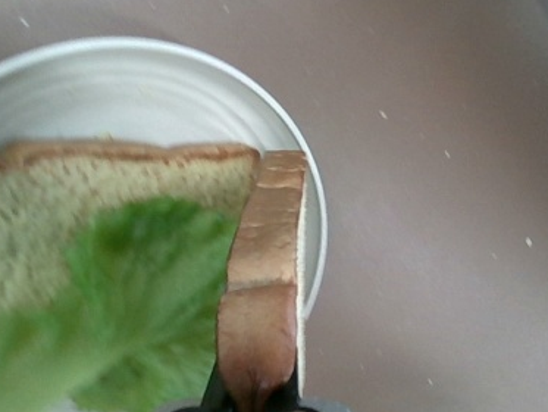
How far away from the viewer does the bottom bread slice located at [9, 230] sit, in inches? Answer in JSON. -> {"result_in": 8.9}
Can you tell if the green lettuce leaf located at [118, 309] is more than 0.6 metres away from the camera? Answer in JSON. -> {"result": false}
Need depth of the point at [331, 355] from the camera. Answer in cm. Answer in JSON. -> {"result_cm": 36.3}
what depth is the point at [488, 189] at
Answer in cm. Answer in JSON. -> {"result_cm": 38.4}
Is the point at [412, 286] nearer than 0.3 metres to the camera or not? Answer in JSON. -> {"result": false}
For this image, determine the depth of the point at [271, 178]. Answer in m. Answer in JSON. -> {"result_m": 0.192}
